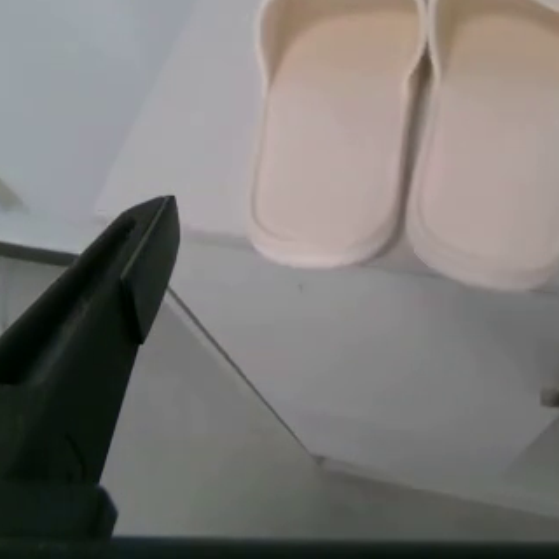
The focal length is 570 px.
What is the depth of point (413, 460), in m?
0.823
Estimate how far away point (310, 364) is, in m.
0.462
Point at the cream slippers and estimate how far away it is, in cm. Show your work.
Pixel: (343, 123)
Edges: (262, 90), (417, 106)
Apparent size = √((417 − 262)² + (106 − 90)²) = 156 px
Real size ≈ 8.9 cm
Depth = focal length × real size / apparent size = 570 × 8.9 / 156 = 32.5 cm
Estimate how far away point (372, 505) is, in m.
1.018
